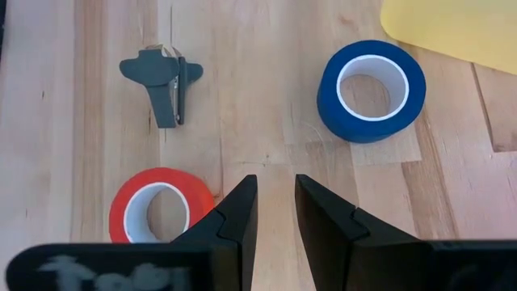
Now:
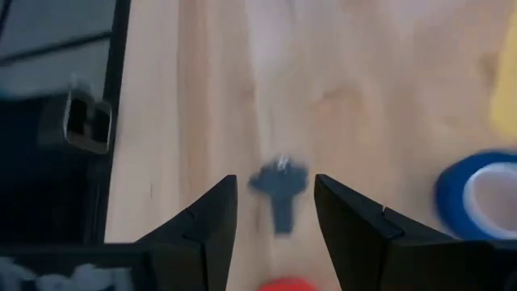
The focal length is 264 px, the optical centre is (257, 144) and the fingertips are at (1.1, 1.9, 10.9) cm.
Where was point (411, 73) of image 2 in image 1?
out of view
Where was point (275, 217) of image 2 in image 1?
[155, 109]
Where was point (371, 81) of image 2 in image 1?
out of view
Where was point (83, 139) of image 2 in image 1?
out of view
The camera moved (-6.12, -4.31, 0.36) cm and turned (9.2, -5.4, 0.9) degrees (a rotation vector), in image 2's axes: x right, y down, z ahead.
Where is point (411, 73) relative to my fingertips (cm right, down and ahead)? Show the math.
In image 1: out of view, so can't triangulate
Depth by eye ≈ 21.1 cm
Right of the camera ≈ 12.5 cm
Down from the camera ≈ -5.7 cm
Offset = (right, down, depth) - fingertips = (12.5, -5.7, 21.1) - (1.1, 1.9, 10.9) = (11.4, -7.6, 10.2) cm
If I closed now, would that point be between the fingertips? no
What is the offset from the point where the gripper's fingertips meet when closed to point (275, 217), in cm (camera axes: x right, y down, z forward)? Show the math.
In image 1: (155, 109)
Lens distortion: small
Without the rotation = (155, 109) rotated by (-9.2, 5.4, -0.9) degrees = (183, 153)
Parallax in x = 183 - 275 = -92 px
Pixels from centre = 183 - 257 = -74 px
Depth = (focal length * move right - pixels from centre * move ahead) / parallax = (264 * (-6.12) - (-74) * 0.36) / (-92) = (-1615.68 - (-26.64)) / (-92) = -1589.04 / (-92) = 17.3 cm
Right of the camera = (x - centre x) * depth / focal length = (275 - 257) * 17.3 / 264 = 1.2 cm
Down from the camera = (y - centre y) * depth / focal length = (217 - 144) * 17.3 / 264 = 4.8 cm
Offset = (right, down, depth) - fingertips = (1.2, 4.8, 17.3) - (1.1, 1.9, 10.9) = (0.1, 2.9, 6.4) cm
If I closed now, would that point be between the fingertips? no
